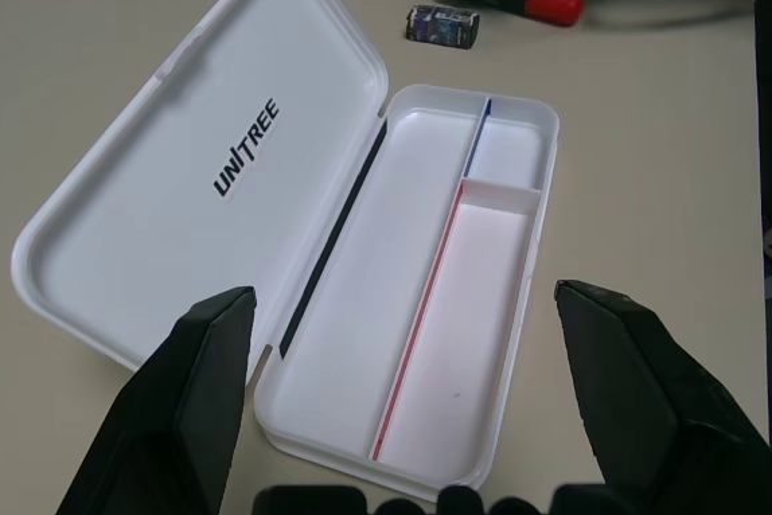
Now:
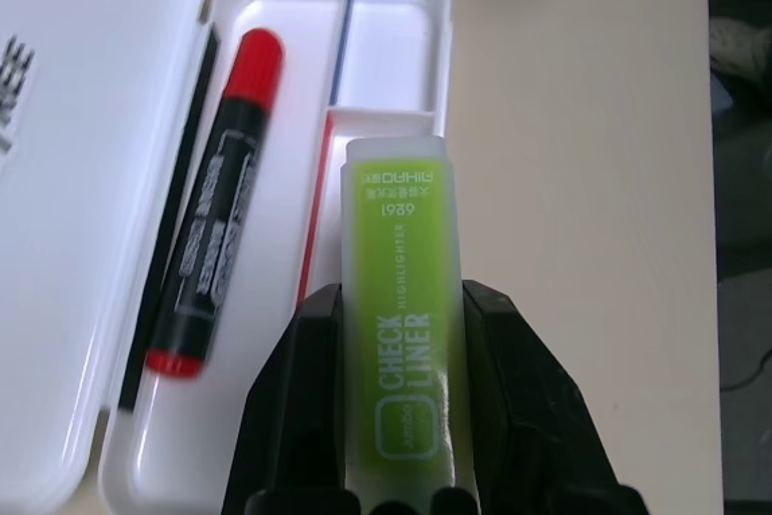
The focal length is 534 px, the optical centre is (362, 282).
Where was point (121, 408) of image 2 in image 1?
[279, 349]
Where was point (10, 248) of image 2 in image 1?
[239, 218]
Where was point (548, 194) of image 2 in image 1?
[626, 262]
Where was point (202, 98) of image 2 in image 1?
[370, 162]
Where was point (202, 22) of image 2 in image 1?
[379, 115]
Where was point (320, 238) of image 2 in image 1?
[444, 264]
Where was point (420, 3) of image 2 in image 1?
[535, 127]
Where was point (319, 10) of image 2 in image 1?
[460, 123]
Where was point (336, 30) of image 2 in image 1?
[472, 134]
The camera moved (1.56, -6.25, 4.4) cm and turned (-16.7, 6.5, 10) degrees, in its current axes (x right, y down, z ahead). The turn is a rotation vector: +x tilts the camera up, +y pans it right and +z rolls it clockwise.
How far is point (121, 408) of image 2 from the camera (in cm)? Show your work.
Same point in image 1: (279, 349)
Lens distortion: small
With the camera's turn undone = (279, 349) rotated by (16.7, -6.5, -10) degrees = (215, 212)
Parallax in y = 212 - 408 = -196 px
Pixels from centre = 212 - 282 = -70 px
Depth = (focal length × move down - pixels from centre × move ahead) / parallax = (534 × (-6.25) - (-70) × 4.4) / (-196) = (-3337.5 - (-308)) / (-196) = -3029.5 / (-196) = 15.5 cm
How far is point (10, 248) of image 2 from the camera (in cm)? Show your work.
Same point in image 1: (239, 218)
Lens distortion: small
With the camera's turn undone = (239, 218) rotated by (16.7, -6.5, -10) degrees = (136, 76)
Parallax in y = 76 - 248 = -172 px
Pixels from centre = 76 - 282 = -206 px
Depth = (focal length × move down - pixels from centre × move ahead) / parallax = (534 × (-6.25) - (-206) × 4.4) / (-172) = (-3337.5 - (-906.4)) / (-172) = -2431.1 / (-172) = 14.1 cm
